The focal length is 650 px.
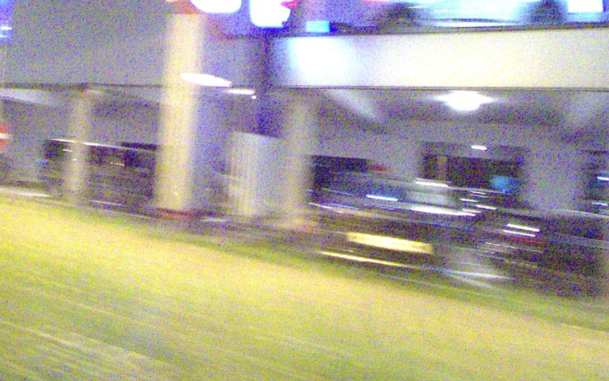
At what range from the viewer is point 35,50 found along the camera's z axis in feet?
53.0

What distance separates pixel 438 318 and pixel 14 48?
14066mm

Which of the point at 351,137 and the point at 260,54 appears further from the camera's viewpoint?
the point at 351,137

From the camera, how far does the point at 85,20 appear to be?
613 inches

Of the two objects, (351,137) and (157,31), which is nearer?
(157,31)

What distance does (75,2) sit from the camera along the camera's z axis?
15677 mm

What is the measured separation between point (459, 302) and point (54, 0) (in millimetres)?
12933

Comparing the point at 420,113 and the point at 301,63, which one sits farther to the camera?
the point at 420,113

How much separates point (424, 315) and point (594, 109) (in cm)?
968

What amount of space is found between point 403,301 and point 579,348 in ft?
5.38

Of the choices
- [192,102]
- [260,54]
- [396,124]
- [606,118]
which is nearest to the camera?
[192,102]

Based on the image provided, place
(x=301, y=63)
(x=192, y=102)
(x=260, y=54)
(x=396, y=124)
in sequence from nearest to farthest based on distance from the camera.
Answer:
(x=192, y=102)
(x=260, y=54)
(x=301, y=63)
(x=396, y=124)

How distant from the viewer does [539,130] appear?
23983mm

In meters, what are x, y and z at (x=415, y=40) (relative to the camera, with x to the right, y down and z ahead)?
(2.01, -2.72, 12.77)

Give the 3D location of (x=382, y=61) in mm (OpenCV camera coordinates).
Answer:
(1429, -2384, 12969)

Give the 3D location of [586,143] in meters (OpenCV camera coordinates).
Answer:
(9.06, -1.54, 23.61)

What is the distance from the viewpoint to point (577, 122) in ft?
57.8

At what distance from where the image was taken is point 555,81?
12.0 meters

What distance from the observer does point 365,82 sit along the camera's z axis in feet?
42.9

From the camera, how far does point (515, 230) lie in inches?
513

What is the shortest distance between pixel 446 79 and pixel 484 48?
80cm

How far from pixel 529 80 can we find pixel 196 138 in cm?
595

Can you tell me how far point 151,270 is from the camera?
6.92 m
